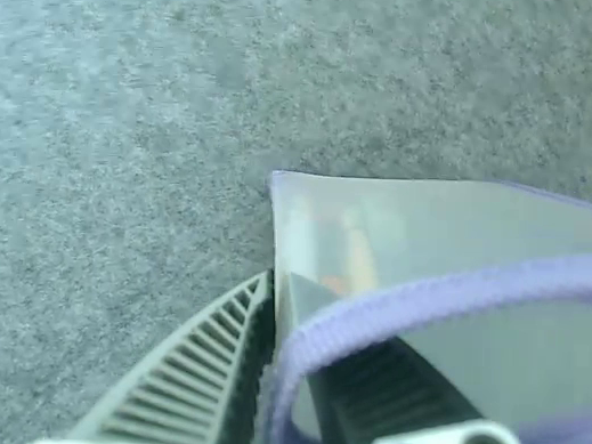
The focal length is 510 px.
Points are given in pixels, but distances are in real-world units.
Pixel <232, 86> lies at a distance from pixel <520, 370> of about 22.8 centimetres.
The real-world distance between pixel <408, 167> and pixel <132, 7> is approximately 17.5 centimetres.
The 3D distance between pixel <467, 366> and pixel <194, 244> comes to 16.5 centimetres.
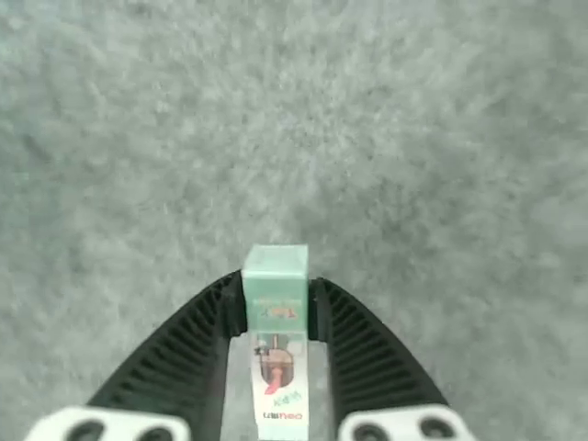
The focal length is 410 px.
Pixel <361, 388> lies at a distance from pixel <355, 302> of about 3.2 centimetres.
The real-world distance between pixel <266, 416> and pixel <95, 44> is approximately 13.3 centimetres.
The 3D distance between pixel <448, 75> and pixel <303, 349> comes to 10.1 centimetres.
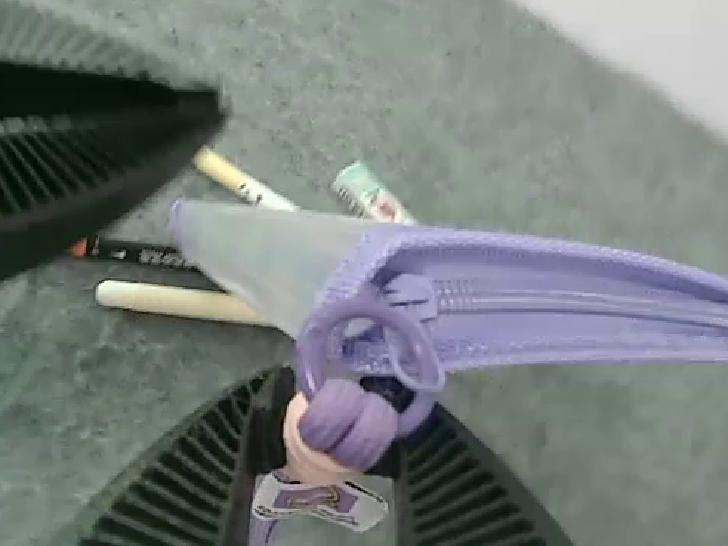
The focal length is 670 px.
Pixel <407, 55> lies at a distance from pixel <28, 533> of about 33.7 centimetres.
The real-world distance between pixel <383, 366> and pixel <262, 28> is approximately 33.8 centimetres.
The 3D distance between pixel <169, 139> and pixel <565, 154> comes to 34.7 centimetres.
